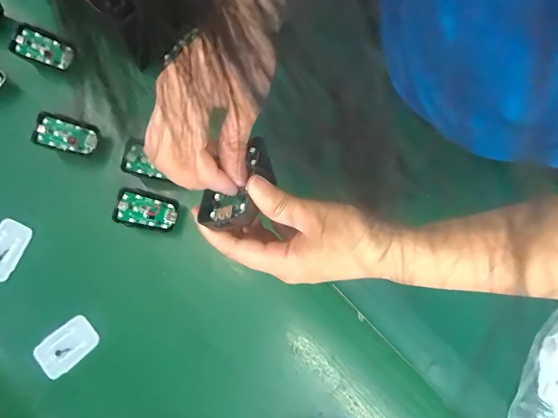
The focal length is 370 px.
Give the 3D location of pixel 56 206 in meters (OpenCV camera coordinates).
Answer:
(-0.404, -0.004, 0.668)

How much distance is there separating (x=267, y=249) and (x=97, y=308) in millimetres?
543

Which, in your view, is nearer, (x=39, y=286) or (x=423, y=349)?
(x=423, y=349)

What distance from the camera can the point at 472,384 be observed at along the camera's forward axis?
17.21 inches

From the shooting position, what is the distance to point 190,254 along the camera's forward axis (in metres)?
0.773

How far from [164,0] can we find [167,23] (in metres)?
0.026

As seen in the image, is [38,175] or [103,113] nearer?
[103,113]

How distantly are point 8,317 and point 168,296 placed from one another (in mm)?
251

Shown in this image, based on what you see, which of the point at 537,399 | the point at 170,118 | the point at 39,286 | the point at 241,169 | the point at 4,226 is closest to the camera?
the point at 170,118

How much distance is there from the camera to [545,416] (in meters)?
0.391

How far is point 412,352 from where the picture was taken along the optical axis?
442mm

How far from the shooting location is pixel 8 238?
17.38 inches

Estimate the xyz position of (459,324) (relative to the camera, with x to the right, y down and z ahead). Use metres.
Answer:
(0.223, 0.143, 0.452)

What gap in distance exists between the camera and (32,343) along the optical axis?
0.575 m

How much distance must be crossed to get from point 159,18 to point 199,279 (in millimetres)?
481

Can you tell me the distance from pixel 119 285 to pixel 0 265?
0.884ft

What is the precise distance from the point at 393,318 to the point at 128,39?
471 mm

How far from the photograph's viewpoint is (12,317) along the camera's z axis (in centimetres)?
57.2

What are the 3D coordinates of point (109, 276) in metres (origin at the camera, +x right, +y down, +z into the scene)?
(-0.321, 0.128, 0.694)

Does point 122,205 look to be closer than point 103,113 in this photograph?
Yes

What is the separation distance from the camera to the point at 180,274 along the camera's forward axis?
74.8 cm

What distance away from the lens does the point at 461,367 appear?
1.452ft

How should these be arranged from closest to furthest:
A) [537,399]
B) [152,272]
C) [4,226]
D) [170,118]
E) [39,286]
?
[170,118] → [537,399] → [4,226] → [39,286] → [152,272]
